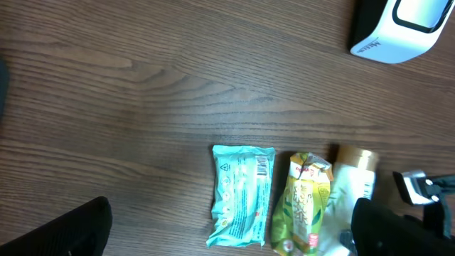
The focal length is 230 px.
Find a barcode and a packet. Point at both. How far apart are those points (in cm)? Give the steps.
Barcode: pixel (261, 160), depth ≈ 29.6 cm
Packet: pixel (244, 162), depth ≈ 28.9 cm
Offset in the image plane ≈ 2.2 cm
Depth offset = 29.6 - 28.9 = 0.7 cm
Straight-line distance = sqrt(offset in the image plane^2 + depth offset^2) = sqrt(2.2^2 + 0.7^2) = 2.3 cm
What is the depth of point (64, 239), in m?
0.070
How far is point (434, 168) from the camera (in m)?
0.375
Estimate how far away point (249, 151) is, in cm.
30.6
